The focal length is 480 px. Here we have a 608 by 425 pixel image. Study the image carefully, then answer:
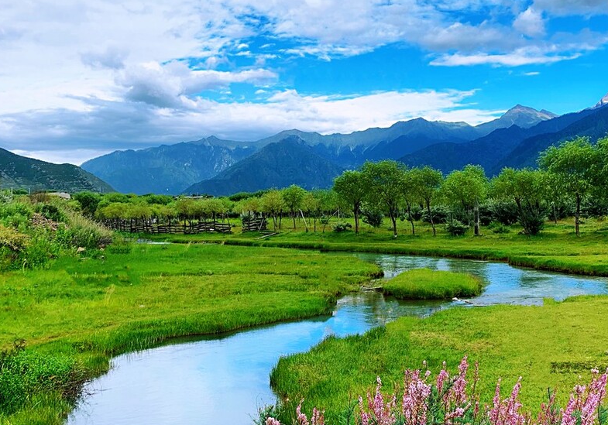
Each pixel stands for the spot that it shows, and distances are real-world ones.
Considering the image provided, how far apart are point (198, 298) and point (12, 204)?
19.3 metres

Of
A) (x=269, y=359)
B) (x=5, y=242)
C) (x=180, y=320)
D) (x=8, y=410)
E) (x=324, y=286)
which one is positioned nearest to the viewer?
(x=8, y=410)

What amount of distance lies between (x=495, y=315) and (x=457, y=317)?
1.72m

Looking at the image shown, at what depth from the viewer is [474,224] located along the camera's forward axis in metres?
76.8

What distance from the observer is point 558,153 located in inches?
2523

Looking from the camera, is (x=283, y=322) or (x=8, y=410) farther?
(x=283, y=322)

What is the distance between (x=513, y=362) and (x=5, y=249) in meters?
26.3

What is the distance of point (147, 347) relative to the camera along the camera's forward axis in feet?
64.5

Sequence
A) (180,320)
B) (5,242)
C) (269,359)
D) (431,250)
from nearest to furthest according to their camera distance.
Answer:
(269,359) → (180,320) → (5,242) → (431,250)

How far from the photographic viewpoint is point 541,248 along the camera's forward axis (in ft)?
160

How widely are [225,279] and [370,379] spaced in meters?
21.1

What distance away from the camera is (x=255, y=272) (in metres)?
38.8

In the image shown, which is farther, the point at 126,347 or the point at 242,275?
the point at 242,275

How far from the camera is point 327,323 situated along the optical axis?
23766mm

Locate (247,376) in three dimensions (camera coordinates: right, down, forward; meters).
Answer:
(-1.87, 5.42, 16.16)

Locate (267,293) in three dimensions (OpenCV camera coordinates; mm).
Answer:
(-2194, 4861, 29395)

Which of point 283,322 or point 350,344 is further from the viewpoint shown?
point 283,322

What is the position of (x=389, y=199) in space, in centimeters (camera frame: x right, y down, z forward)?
(1266, -197, 7159)

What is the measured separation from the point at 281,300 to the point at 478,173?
2257 inches

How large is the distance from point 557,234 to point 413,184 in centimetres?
1968

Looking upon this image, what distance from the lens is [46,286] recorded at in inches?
996

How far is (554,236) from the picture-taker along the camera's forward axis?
2409 inches

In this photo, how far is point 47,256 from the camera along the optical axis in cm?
2994
